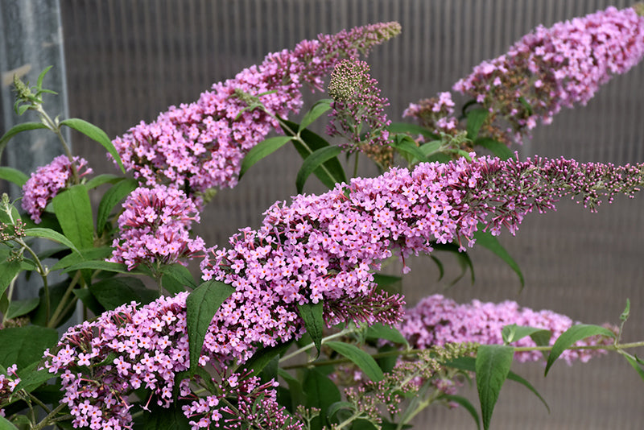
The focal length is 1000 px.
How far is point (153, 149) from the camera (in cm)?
68.8
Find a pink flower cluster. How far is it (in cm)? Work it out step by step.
Location: (229, 119)
Endpoints: (135, 175), (396, 22)
Apparent span = √((396 - 135)² + (175 - 22)²) = 303 px
Real span ≈ 21.3 cm
Distance = focal length × real span / apparent span = 1000 × 21.3 / 303 = 70.3 cm
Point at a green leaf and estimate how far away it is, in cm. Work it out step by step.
Location: (203, 314)
Endpoints: (190, 371), (214, 280)
Apparent span = √((214 - 190)² + (371 - 280)²) = 94 px
Real span ≈ 4.9 cm
Distance = focal length × real span / apparent span = 1000 × 4.9 / 94 = 52.1 cm
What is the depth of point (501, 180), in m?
0.544
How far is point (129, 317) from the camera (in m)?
0.554
